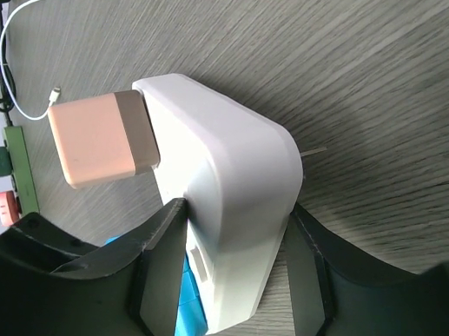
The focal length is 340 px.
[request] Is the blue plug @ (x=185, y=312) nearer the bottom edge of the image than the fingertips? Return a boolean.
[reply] True
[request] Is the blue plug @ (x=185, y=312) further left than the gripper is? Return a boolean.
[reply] True
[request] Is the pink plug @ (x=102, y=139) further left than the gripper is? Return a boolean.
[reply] True
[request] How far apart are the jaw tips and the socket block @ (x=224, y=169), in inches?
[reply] Roughly 1.8 in
